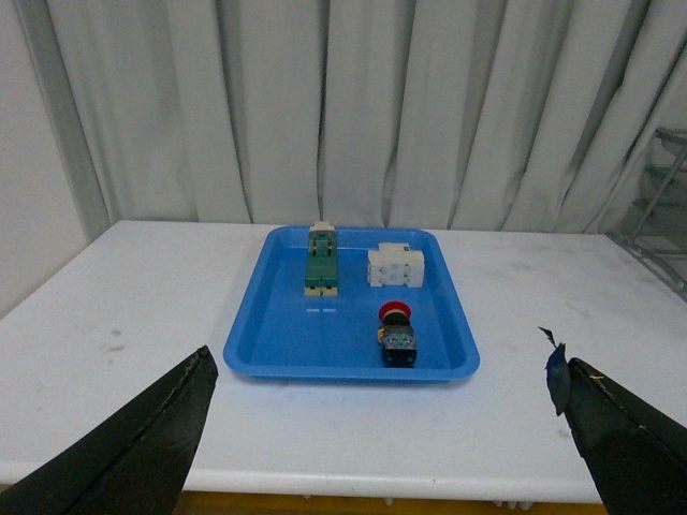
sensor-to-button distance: 45.9 centimetres
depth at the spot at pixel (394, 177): 70.4 centimetres
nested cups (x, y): Not in this picture
